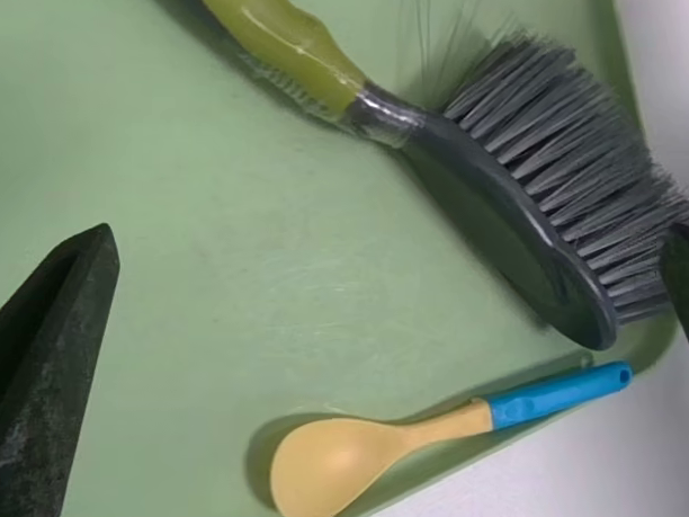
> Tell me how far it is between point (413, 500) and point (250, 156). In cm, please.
16.8
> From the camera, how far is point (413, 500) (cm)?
32.4
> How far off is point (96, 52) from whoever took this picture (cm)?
26.4
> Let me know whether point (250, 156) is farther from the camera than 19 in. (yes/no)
No.
